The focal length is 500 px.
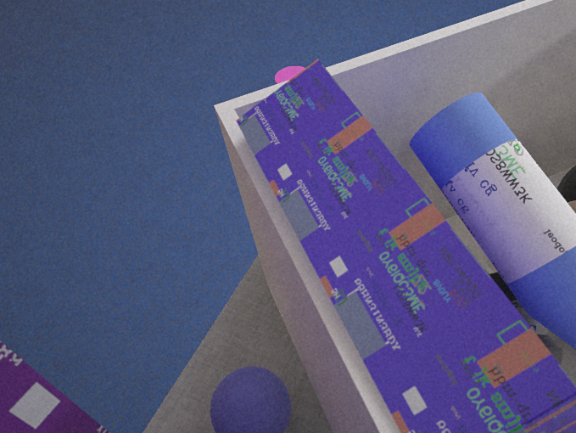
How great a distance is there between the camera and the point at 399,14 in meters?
2.088

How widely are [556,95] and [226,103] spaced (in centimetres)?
31.0

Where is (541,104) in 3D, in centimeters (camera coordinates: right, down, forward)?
(23.1, -10.3, 45.2)

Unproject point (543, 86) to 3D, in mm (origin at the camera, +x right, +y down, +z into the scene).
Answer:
(224, -115, 436)

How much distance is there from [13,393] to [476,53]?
1.194 ft

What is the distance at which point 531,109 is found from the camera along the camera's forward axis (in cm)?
45.2

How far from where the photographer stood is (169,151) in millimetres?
1695

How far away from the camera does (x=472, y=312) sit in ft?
0.634

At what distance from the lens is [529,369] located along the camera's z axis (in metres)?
0.176

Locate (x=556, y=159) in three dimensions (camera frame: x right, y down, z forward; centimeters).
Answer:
(28.3, -6.1, 52.5)

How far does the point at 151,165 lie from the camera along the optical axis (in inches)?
65.43

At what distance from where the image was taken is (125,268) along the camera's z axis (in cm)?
139.2

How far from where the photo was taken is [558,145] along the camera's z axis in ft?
1.671

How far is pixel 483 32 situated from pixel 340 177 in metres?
0.205

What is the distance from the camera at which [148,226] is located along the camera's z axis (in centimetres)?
148.4
